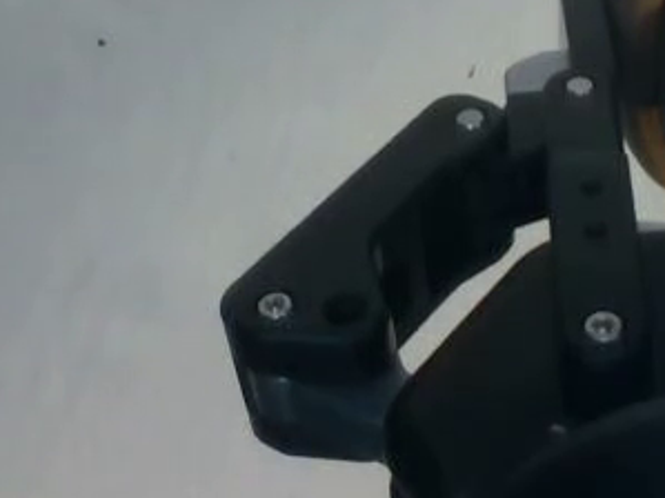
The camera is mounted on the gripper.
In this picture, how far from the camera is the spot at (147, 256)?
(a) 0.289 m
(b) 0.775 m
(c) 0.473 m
(c)
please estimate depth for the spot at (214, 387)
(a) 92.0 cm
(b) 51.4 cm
(b)
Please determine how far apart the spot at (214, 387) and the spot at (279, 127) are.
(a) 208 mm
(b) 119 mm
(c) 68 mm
(b)
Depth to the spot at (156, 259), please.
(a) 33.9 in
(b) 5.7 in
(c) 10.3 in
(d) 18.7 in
(d)
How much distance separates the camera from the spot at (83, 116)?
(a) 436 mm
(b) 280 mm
(a)
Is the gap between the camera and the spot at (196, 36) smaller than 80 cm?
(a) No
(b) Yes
(b)
